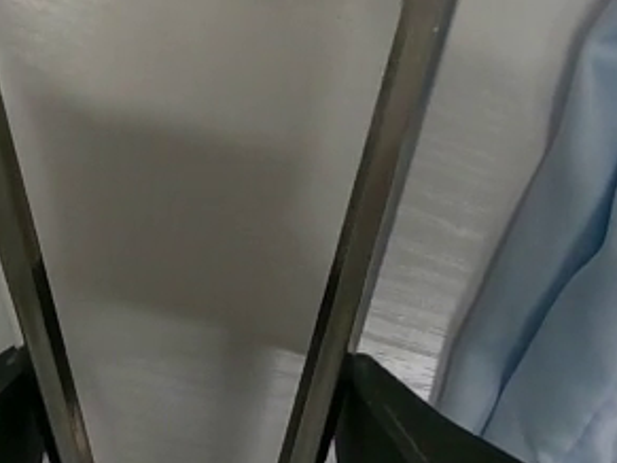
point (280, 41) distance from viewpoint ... 0.134 meters
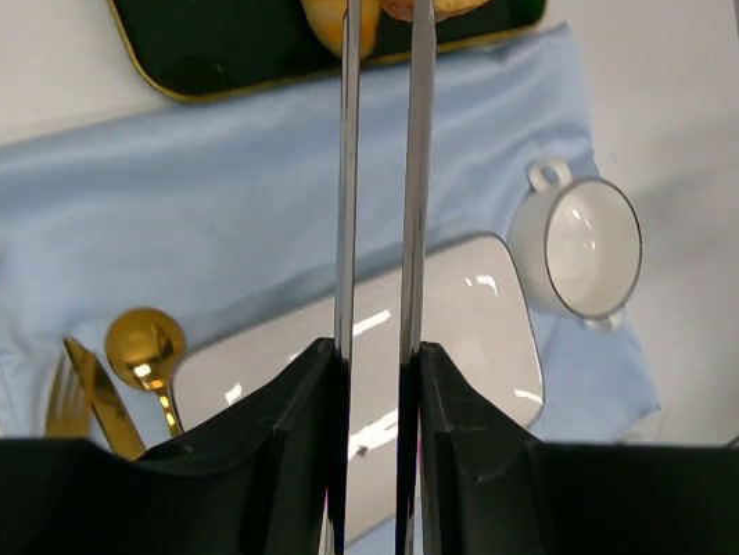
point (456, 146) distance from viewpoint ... 0.396 meters
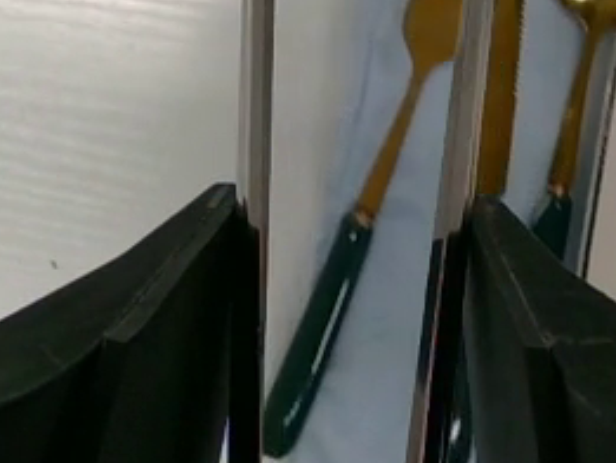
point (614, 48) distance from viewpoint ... 0.265 meters
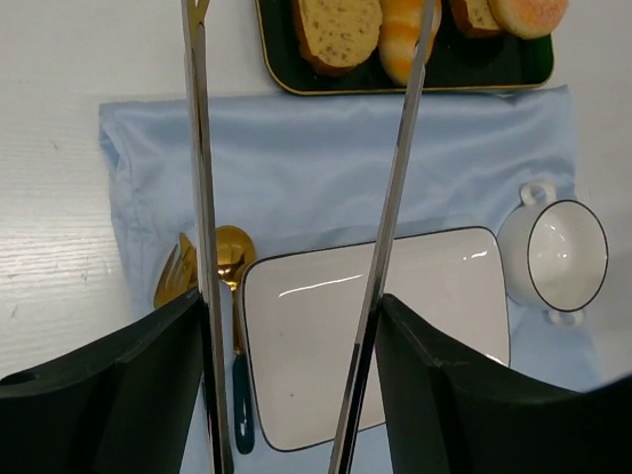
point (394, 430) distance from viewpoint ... 0.111 meters
